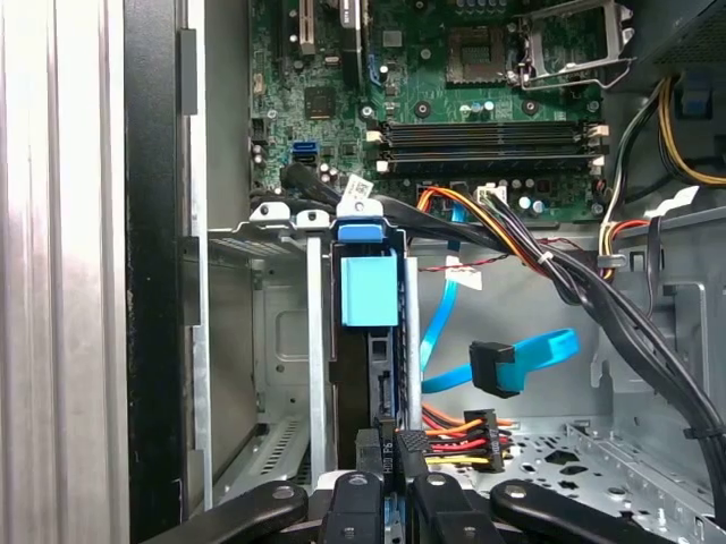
**Question:** Using depth, how far is point (69, 315) from point (17, 105)?
**Answer:** roughly 16.5 cm

**Question:** How far from point (39, 465) is point (315, 517)?
**Answer:** roughly 33.2 cm

**Question:** What distance separates point (315, 517) from the camera?
**Answer:** roughly 10.4 cm

**Question:** Tell me the depth offset from point (167, 520) to point (39, 465).
**Answer:** roughly 17.7 cm

